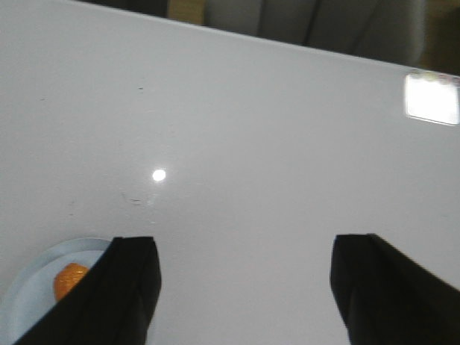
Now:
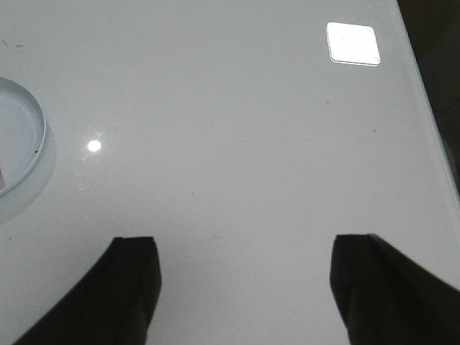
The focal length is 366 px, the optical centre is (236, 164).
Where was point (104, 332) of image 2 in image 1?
on the gripper
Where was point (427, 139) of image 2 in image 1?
out of view
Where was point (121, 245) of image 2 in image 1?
on the gripper
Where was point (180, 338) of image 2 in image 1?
out of view
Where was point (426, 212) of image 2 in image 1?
out of view
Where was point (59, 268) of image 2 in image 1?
out of view
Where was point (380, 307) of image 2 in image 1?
on the gripper
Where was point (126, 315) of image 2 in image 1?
on the gripper
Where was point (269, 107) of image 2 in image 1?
hidden
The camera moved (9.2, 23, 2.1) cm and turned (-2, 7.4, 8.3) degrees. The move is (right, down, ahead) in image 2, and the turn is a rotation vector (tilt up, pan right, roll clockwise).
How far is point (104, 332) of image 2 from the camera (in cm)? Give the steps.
Match in image 1: it moves with the camera, so can't triangulate
Depth ~ 7.5 cm
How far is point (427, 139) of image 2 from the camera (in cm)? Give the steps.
Match in image 1: out of view, so can't triangulate
Depth ~ 53.7 cm
